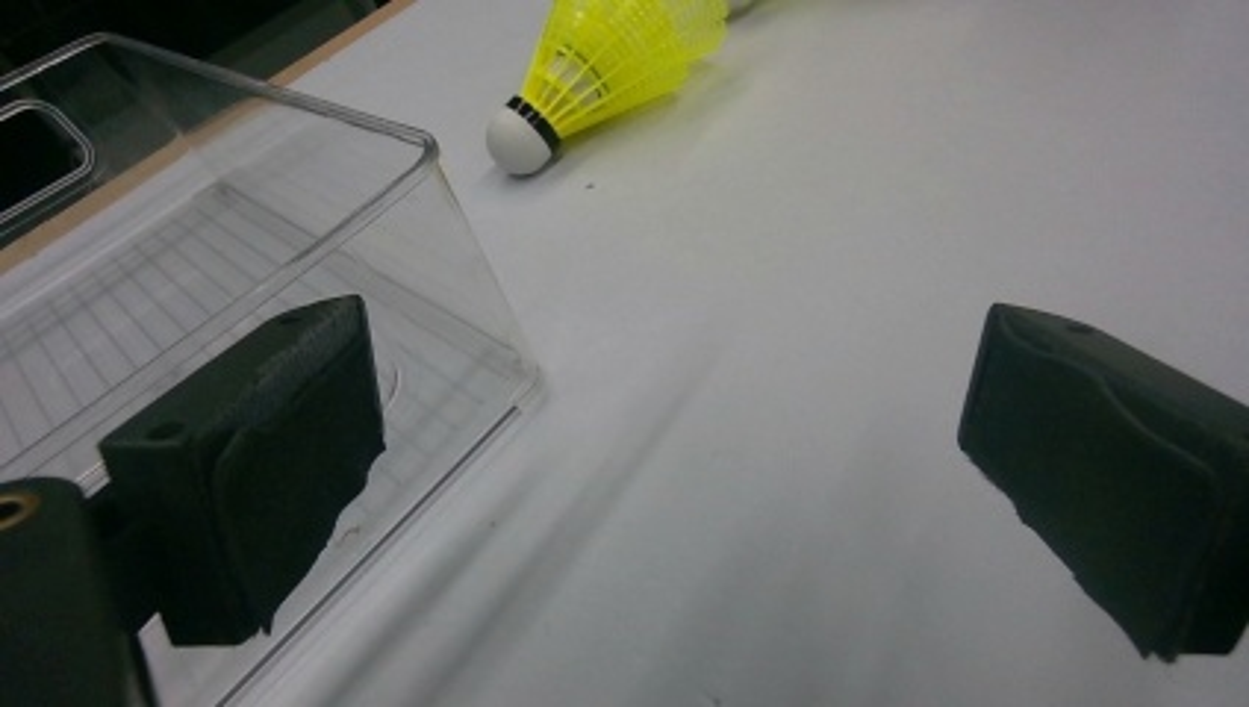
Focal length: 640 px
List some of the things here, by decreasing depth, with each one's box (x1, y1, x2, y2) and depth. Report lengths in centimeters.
1. clear plastic container: [0, 35, 539, 704], 31.8 cm
2. yellow badminton shuttlecock: [486, 0, 728, 174], 24.7 cm

